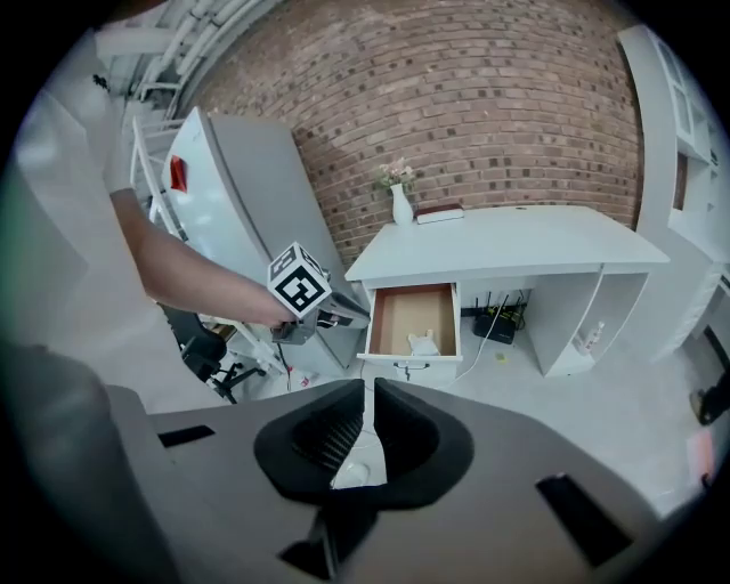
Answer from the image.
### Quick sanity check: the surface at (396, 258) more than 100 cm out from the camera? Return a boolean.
false

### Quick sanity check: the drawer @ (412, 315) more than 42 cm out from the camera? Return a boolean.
true

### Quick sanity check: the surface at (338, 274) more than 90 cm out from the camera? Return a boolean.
true

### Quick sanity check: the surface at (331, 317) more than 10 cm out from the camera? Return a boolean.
true

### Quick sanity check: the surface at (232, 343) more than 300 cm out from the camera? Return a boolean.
false

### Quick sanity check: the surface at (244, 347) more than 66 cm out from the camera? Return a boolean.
true

